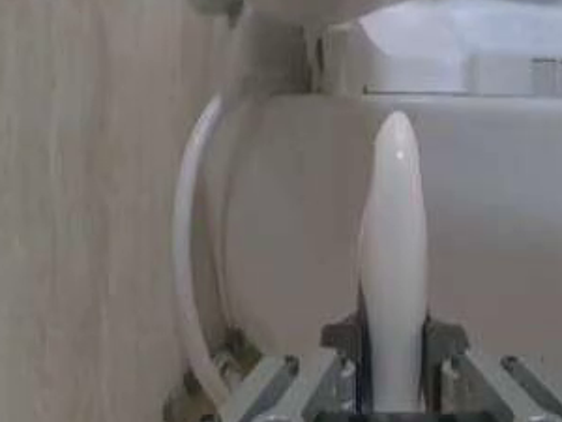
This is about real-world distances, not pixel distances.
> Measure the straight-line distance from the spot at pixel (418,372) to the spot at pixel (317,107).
About 34.8 cm, straight-line.
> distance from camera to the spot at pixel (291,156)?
I'd say 54.3 cm.
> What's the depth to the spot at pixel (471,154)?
The spot at pixel (471,154) sits about 34.9 cm away.
